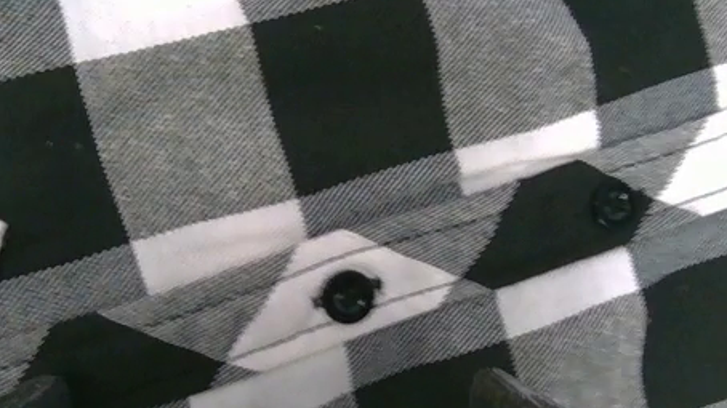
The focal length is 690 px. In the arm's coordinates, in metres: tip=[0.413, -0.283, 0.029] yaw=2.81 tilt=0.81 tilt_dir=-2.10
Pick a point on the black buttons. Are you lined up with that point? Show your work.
Black buttons: at (349, 295)
Where the gripper would land if it went straight down: (261, 377)
Error right in the picture ~ 0.020 m
Error up in the picture ~ 0.019 m
Picture right, in the arm's axes = (cos(yaw), sin(yaw)) = (cos(2.81), sin(2.81)) = (-0.946, 0.326)
Picture up, in the arm's axes = (-sin(yaw), cos(yaw)) = (-0.326, -0.946)
Move = error right * picture right + error up * picture up = 0.020 * (-0.946, 0.326) + 0.019 * (-0.326, -0.946) = (-0.025, -0.011) m
New position = tip + move = (0.413, -0.283) + (-0.025, -0.011) = (0.388, -0.294) m
Length of the move = sqrt((-0.025)**2 + (-0.011)**2) = 0.027 m
Lined up (within 0.02 m)? 0.027 >= 0.02, so no
